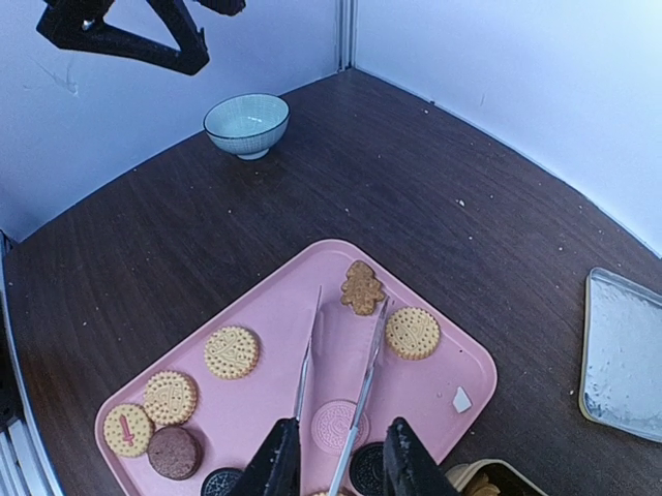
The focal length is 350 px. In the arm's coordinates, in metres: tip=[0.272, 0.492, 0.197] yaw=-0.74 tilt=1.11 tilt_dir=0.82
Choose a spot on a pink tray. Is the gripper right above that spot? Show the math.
Pink tray: pixel (233, 419)
Spot straight below the gripper: (338, 469)
Error right in the picture ≈ -0.083 m
Error up in the picture ≈ 0.038 m
Picture right, in the arm's axes = (cos(yaw), sin(yaw)) = (cos(-0.74), sin(-0.74)) = (0.738, -0.674)
Picture up, in the arm's axes = (-sin(yaw), cos(yaw)) = (0.674, 0.738)
Move = error right × picture right + error up × picture up = -0.083 × (0.738, -0.674) + 0.038 × (0.674, 0.738) = (-0.036, 0.084) m
New position = tip + move = (0.272, 0.492) + (-0.036, 0.084) = (0.236, 0.576) m
Distance to move = √((-0.036)² + 0.084²) = 0.091 m
Lined up (within 0.02 m)? 0.091 ≥ 0.02, so no
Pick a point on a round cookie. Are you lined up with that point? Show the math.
Round cookie: pixel (412, 330)
Spot straight below the gripper: (338, 469)
Error right in the picture ≈ 0.066 m
Error up in the picture ≈ 0.114 m
Picture right, in the arm's axes = (cos(yaw), sin(yaw)) = (cos(-0.74), sin(-0.74)) = (0.738, -0.674)
Picture up, in the arm's axes = (-sin(yaw), cos(yaw)) = (0.674, 0.738)
Move = error right × picture right + error up × picture up = 0.066 × (0.738, -0.674) + 0.114 × (0.674, 0.738) = (0.126, 0.040) m
New position = tip + move = (0.272, 0.492) + (0.126, 0.040) = (0.398, 0.532) m
Distance to move = √(0.126² + 0.040²) = 0.132 m
Lined up (within 0.02 m)? 0.132 ≥ 0.02, so no
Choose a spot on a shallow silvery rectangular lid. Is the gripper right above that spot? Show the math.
Shallow silvery rectangular lid: pixel (622, 376)
Spot straight below the gripper: (338, 469)
Error right in the picture ≈ 0.296 m
Error up in the picture ≈ 0.043 m
Picture right, in the arm's axes = (cos(yaw), sin(yaw)) = (cos(-0.74), sin(-0.74)) = (0.738, -0.674)
Picture up, in the arm's axes = (-sin(yaw), cos(yaw)) = (0.674, 0.738)
Move = error right × picture right + error up × picture up = 0.296 × (0.738, -0.674) + 0.043 × (0.674, 0.738) = (0.247, -0.168) m
New position = tip + move = (0.272, 0.492) + (0.247, -0.168) = (0.519, 0.324) m
Distance to move = √(0.247² + (-0.168)²) = 0.299 m
Lined up (within 0.02 m)? 0.299 ≥ 0.02, so no
